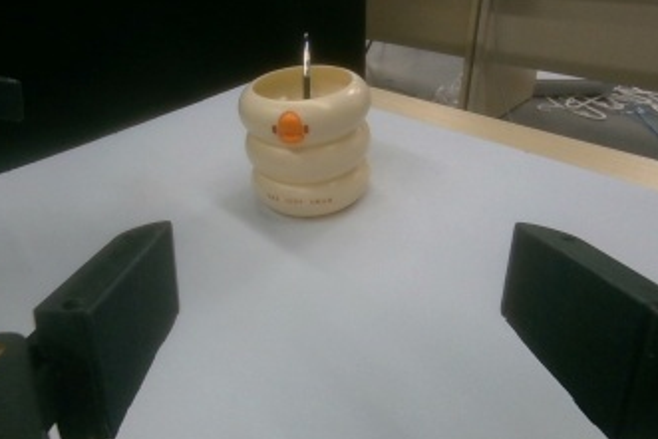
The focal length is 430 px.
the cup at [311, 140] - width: 3.7 inches
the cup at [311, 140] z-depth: 12.2 inches
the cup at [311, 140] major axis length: 5.4 inches
